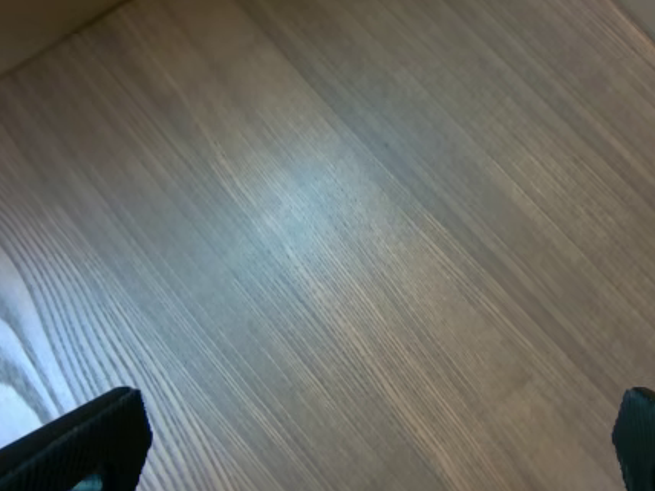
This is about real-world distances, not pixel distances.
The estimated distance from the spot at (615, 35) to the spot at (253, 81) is three hundred thirty-three millimetres.
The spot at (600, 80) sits four hundred sixteen millimetres from the camera.
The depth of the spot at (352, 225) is four hundred nine millimetres.
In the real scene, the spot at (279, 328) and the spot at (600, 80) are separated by three hundred fifty-three millimetres, point to point.
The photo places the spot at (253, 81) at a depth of four hundred forty-three millimetres.
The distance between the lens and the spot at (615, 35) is four hundred twenty-four millimetres.
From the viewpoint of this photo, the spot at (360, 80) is four hundred thirty-five millimetres away.
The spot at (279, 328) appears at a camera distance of three hundred ninety-eight millimetres.
